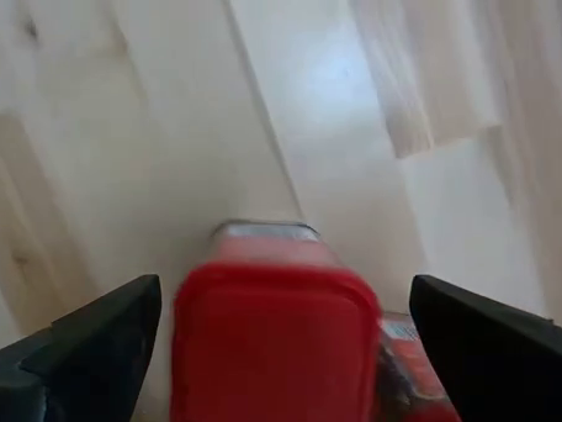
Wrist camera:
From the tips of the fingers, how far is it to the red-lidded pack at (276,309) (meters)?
0.020
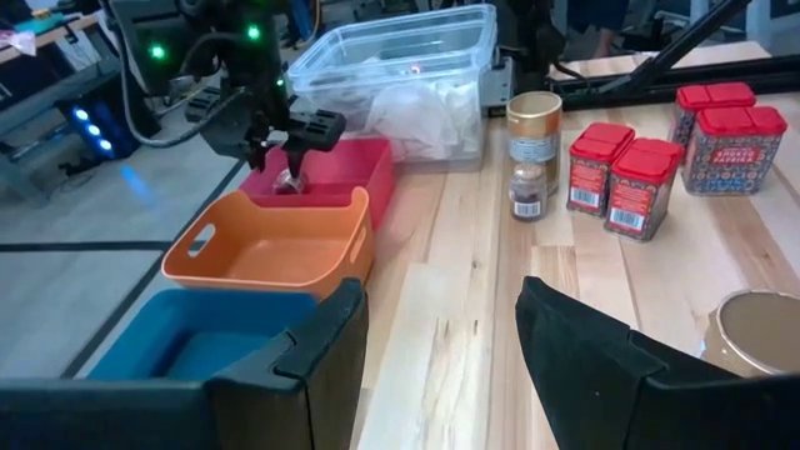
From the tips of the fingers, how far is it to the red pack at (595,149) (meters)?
0.375
